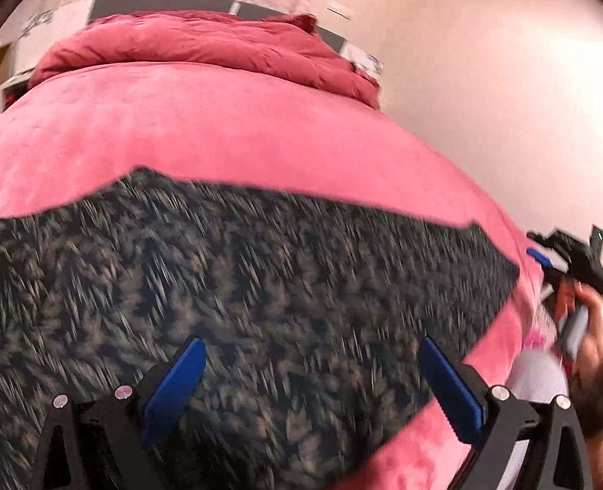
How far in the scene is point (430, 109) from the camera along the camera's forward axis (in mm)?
1726

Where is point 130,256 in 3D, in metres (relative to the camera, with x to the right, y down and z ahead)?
(-0.105, 0.005, 0.137)

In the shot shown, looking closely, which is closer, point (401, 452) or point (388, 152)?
point (401, 452)

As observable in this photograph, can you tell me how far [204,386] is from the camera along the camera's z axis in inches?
4.44

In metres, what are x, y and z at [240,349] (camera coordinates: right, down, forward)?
(-0.034, 0.057, 0.134)

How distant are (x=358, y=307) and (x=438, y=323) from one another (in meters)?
0.090

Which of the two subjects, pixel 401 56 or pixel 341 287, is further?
pixel 401 56

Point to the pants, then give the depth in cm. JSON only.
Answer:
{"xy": [248, 279], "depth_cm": 16.8}

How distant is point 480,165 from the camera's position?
1491 mm

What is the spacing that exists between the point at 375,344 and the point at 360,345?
13 mm

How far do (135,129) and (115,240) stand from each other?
219 millimetres

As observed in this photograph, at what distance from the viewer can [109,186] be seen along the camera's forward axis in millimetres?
167

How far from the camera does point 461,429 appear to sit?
0.185ft

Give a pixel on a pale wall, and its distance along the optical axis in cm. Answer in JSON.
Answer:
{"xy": [503, 109], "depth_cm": 124.8}

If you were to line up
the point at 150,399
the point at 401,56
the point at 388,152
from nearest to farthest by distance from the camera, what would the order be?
the point at 150,399
the point at 388,152
the point at 401,56

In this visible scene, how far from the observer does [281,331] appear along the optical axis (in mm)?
152

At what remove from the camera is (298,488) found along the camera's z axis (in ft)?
0.286

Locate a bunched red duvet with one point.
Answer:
[201,45]

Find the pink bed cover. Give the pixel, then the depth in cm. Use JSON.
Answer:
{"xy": [227, 130], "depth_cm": 34.4}

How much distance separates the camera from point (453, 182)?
2.422 feet

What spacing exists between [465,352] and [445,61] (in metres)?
2.289
